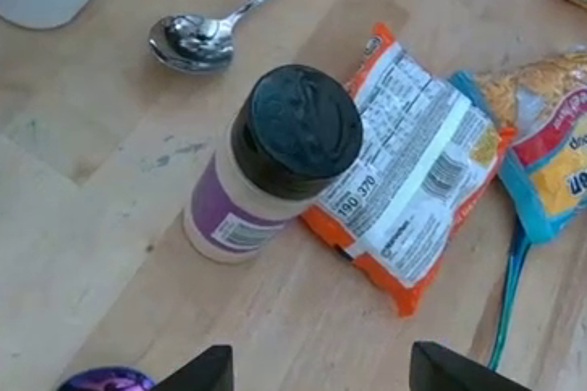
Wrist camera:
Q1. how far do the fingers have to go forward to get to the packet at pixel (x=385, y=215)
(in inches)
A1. about 6.8in

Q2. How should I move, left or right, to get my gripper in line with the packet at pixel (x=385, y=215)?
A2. right

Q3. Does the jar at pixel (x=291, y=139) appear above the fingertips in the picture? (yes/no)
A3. yes

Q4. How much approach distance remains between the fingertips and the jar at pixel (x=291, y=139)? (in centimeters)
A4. about 8.5cm

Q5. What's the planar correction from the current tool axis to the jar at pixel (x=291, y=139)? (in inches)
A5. 0.1in left, 1.4in up

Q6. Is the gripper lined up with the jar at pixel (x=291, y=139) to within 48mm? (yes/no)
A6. yes

